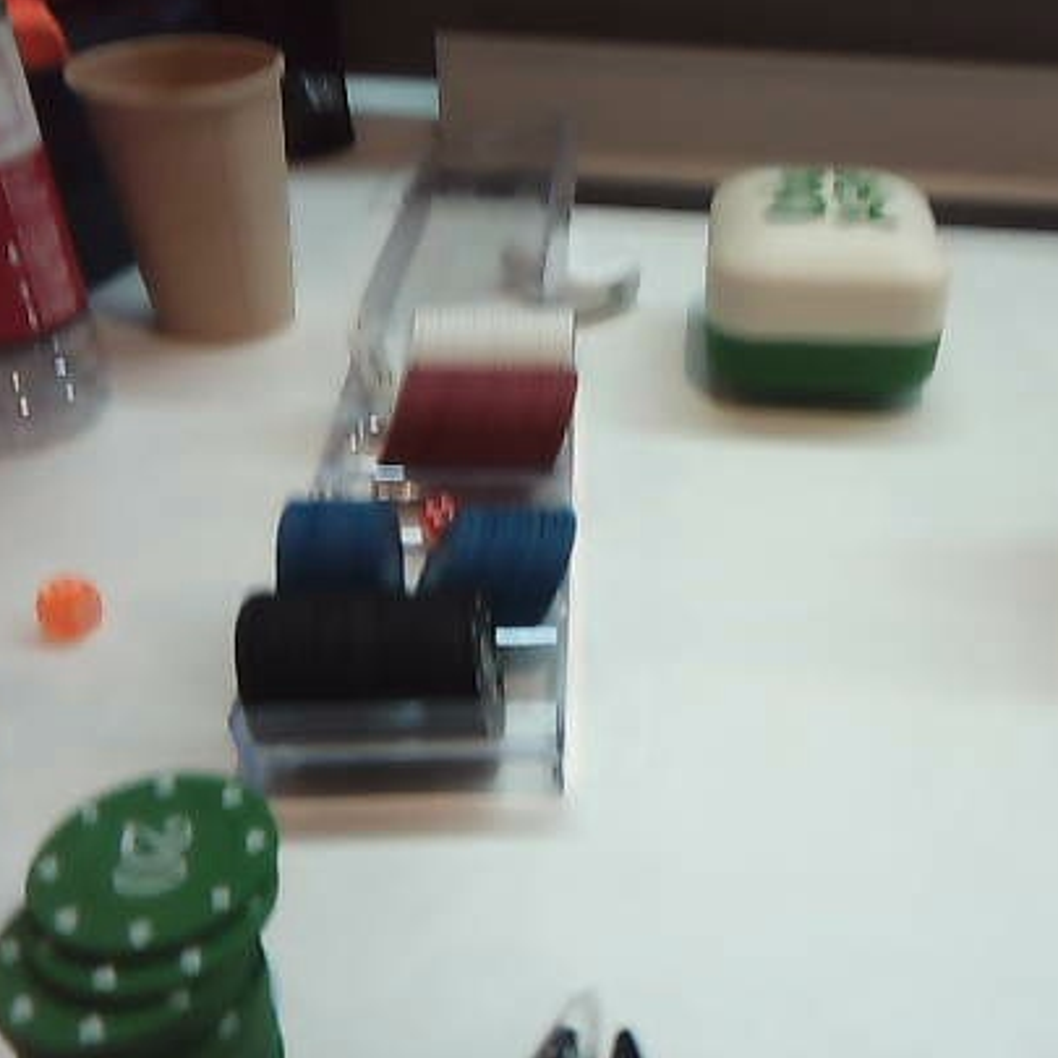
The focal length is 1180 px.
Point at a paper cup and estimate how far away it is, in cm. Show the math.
Pixel: (186, 171)
Endpoints: (173, 38), (188, 341)
Apparent size = sqrt((188 - 173)^2 + (341 - 38)^2) = 303 px
Physical size ≈ 11.1 cm
Depth = focal length * physical size / apparent size = 1180 * 11.1 / 303 = 43.2 cm
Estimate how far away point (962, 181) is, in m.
0.653
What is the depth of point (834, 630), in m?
0.339
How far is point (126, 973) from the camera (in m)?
0.181
